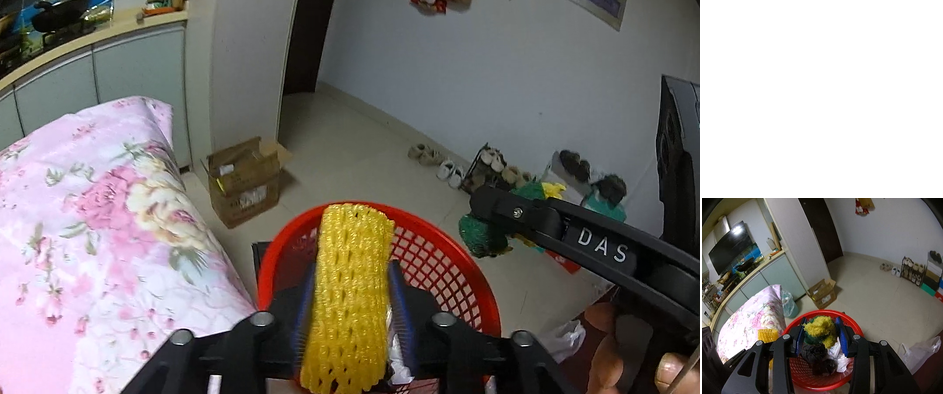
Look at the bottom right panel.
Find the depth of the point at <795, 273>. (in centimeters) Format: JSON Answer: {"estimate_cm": 117.7}
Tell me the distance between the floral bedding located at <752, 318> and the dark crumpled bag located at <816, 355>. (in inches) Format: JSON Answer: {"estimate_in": 12.0}
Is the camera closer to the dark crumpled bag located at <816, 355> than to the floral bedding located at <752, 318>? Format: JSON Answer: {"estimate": true}
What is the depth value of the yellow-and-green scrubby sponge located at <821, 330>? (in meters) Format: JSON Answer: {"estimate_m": 0.083}
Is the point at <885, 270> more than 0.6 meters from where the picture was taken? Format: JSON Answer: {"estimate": true}
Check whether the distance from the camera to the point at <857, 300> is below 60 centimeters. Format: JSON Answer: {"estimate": false}
